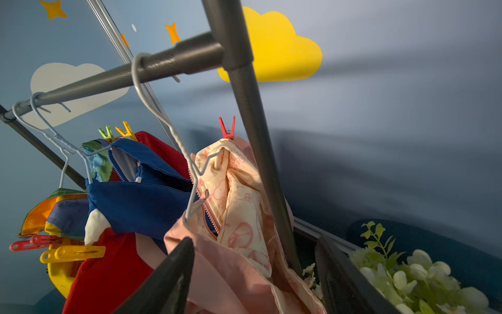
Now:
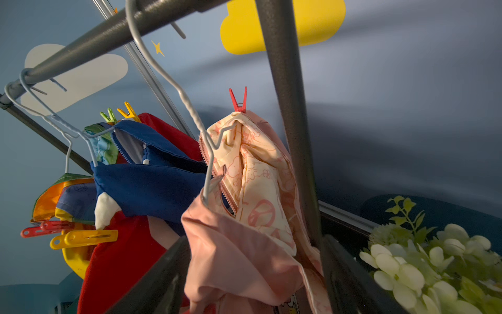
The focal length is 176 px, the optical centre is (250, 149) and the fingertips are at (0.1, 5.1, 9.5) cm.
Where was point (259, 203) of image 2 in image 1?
[239, 225]
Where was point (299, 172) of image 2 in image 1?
[271, 199]
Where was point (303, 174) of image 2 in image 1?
[274, 201]
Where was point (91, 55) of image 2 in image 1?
[98, 90]
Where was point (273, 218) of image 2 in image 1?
[250, 240]
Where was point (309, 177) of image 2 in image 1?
[280, 203]
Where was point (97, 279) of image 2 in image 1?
[82, 295]
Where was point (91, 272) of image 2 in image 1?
[77, 288]
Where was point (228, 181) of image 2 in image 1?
[214, 203]
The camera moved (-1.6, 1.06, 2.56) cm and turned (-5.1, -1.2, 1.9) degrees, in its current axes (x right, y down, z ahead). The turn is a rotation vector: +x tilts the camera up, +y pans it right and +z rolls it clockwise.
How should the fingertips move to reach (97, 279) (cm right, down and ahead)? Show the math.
In image 1: (82, 295)
Lens distortion: small
With the camera's turn undone = (82, 295) rotated by (5.1, 1.2, -1.9) degrees = (104, 273)
Disparity in x = 104 - 97 = 7 px, too small to triangulate
Estimated depth ≈ 20.1 cm
Right of the camera ≈ -17.5 cm
Down from the camera ≈ 13.9 cm
From the fingertips = (right, down, depth) - fingertips = (-17.5, 13.9, 20.1) - (0.1, 5.1, 9.5) = (-17.6, 8.8, 10.6) cm
Would closing now pinch that exact spot? no
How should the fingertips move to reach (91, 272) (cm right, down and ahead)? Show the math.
In image 1: (77, 288)
Lens distortion: small
With the camera's turn undone = (77, 288) rotated by (5.1, 1.2, -1.9) degrees = (99, 267)
Disparity in x = 99 - 91 = 8 px, too small to triangulate
Estimated depth ≈ 19.9 cm
Right of the camera ≈ -18.0 cm
Down from the camera ≈ 13.0 cm
From the fingertips = (right, down, depth) - fingertips = (-18.0, 13.0, 19.9) - (0.1, 5.1, 9.5) = (-18.1, 7.9, 10.4) cm
Would closing now pinch that exact spot? no
